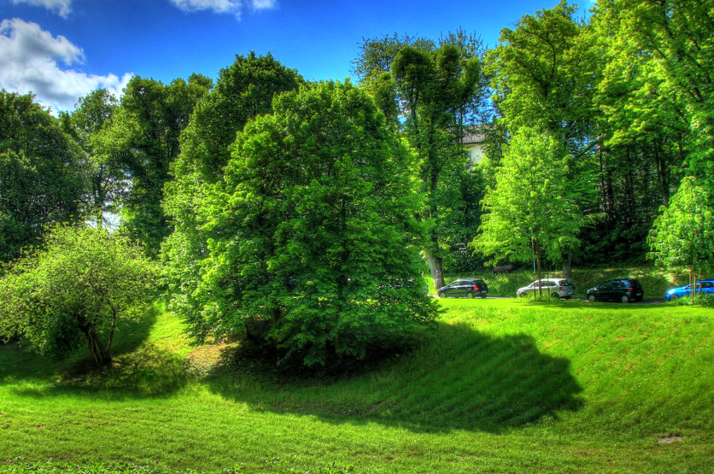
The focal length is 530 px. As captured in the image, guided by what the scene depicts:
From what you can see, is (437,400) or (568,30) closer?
(437,400)

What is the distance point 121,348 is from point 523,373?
26.2 m

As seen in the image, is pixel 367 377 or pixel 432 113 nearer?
pixel 367 377

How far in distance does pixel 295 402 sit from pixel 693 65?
106 ft

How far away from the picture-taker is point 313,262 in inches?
1004

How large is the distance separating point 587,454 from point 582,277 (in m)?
31.9

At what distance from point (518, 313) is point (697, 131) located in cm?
1769

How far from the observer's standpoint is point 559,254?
126 feet

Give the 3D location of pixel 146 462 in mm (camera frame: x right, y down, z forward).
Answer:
(-6633, 7072, 15181)

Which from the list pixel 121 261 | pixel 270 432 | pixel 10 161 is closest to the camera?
pixel 270 432

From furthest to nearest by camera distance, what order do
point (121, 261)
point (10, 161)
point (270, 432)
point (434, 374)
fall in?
point (10, 161) > point (121, 261) > point (434, 374) > point (270, 432)

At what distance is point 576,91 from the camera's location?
46898 mm

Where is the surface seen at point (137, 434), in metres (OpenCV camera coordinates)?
(-8.25, 7.37, 18.20)

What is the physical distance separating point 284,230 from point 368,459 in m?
13.2

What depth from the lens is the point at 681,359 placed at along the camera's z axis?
2079cm

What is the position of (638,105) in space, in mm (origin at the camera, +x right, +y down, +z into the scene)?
(18852, -8448, 40709)

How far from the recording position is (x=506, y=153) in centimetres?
4274

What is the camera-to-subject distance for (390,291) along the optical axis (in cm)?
2561

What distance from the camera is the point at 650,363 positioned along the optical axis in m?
21.0

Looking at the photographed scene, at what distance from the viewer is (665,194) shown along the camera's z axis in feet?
159

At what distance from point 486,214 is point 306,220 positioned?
2502 cm

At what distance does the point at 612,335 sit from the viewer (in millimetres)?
23761

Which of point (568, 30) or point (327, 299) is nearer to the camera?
point (327, 299)
